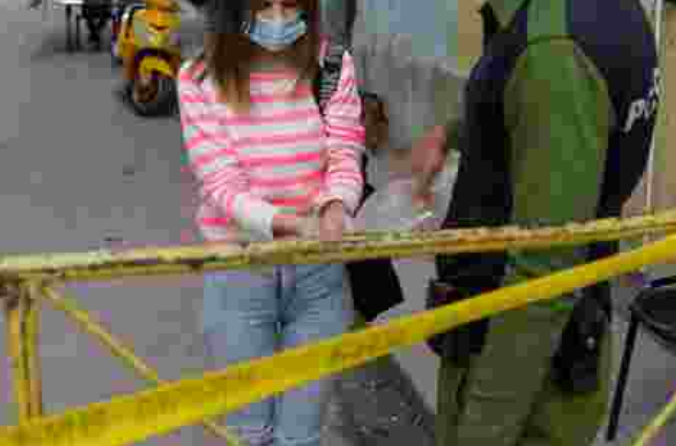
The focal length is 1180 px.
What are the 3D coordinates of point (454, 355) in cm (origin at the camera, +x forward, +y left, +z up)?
(216, -21, -24)

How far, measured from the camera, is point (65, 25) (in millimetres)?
18730

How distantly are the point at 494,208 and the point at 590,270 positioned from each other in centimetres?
31

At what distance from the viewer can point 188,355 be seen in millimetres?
4935

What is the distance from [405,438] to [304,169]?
171 centimetres

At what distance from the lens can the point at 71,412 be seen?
145cm

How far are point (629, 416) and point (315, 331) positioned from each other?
1.75 m

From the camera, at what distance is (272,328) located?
9.64 feet

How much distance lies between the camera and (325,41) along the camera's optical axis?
3.06 m

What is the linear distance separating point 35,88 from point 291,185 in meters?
10.2

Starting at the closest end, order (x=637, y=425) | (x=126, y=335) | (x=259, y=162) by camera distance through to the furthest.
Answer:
(x=259, y=162)
(x=637, y=425)
(x=126, y=335)

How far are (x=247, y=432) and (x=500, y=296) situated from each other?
4.64 ft

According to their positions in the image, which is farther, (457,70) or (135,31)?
(135,31)

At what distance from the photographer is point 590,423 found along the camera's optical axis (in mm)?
2109

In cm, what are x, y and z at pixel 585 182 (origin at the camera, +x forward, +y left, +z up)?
(182, -38, 6)

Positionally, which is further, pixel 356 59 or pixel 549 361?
pixel 356 59

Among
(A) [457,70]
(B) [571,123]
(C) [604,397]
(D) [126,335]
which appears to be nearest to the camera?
(B) [571,123]

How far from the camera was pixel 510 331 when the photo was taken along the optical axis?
188 centimetres

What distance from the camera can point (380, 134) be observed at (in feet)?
29.8

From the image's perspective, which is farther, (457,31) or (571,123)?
(457,31)

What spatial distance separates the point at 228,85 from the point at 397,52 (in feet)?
20.7

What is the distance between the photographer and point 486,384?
6.25 ft

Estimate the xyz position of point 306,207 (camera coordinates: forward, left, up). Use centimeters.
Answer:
(289, 8, 4)
